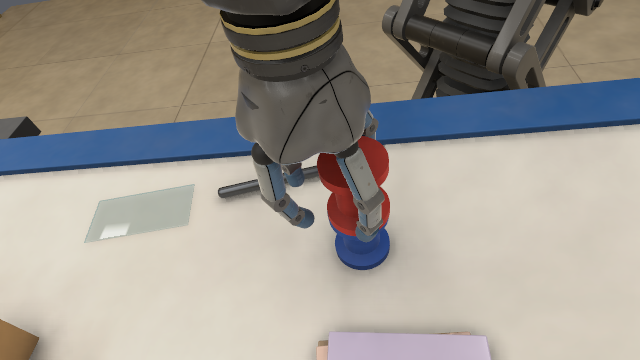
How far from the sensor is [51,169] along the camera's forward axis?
0.509m

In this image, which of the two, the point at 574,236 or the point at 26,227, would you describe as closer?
the point at 574,236

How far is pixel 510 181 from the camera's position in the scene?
0.387m

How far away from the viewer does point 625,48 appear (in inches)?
64.86

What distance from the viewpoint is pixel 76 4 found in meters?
3.065

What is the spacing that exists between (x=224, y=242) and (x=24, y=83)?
2.646 meters

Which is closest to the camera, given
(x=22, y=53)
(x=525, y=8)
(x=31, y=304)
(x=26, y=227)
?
(x=31, y=304)

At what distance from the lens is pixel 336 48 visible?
0.624 feet

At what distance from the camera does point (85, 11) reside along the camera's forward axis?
293.3cm

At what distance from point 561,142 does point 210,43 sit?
2.219 m

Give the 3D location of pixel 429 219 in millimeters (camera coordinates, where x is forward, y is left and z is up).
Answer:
(372, -108, -39)

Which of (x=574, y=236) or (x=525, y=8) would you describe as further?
(x=525, y=8)

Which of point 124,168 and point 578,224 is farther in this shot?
point 124,168

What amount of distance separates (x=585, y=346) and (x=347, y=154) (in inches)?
9.30

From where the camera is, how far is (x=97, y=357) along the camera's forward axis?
33.2cm

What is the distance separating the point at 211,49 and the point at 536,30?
1.739 metres

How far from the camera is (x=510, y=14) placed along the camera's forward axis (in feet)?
1.782

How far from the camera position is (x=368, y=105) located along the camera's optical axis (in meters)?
0.227

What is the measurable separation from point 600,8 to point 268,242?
227.5 centimetres

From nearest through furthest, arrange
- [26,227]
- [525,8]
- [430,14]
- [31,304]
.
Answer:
[31,304], [26,227], [525,8], [430,14]

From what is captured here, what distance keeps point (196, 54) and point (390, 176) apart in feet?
6.876

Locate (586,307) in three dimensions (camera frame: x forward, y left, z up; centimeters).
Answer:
(29.8, -21.1, -10.1)

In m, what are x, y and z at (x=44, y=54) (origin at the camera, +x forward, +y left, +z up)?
(2.533, 1.853, 0.844)
